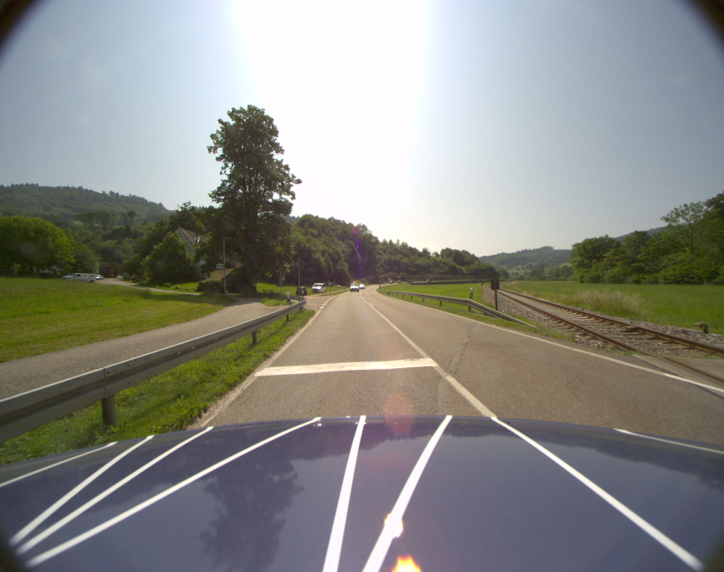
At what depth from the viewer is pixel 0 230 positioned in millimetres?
44544

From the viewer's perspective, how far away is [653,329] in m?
8.94

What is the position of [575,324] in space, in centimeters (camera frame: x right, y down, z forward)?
(870, 148, 1045)

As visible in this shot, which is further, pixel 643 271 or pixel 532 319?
pixel 643 271

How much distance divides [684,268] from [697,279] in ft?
11.1

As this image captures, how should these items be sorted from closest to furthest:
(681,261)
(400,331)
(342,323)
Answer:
(400,331)
(342,323)
(681,261)

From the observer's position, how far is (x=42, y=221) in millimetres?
48657

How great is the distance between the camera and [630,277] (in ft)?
222

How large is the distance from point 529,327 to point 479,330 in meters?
2.39

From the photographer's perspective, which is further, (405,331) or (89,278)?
(89,278)

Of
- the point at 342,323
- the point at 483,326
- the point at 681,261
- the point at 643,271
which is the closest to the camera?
the point at 483,326

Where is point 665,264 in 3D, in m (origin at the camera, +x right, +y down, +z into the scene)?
(61.07, -4.98, 51.43)

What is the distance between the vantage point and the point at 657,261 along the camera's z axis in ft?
194

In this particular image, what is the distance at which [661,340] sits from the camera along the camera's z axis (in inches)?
273

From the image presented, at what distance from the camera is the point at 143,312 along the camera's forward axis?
12455 mm

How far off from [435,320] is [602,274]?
97.8 meters

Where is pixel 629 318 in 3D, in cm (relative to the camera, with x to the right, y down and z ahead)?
(1246, 140, 1192)

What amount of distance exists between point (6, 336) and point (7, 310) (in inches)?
199

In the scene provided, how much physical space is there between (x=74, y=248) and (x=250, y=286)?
46535 mm

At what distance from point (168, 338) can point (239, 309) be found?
1103 cm

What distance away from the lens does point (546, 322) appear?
11024 millimetres

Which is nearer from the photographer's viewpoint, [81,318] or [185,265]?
[81,318]

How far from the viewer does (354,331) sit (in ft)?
29.9
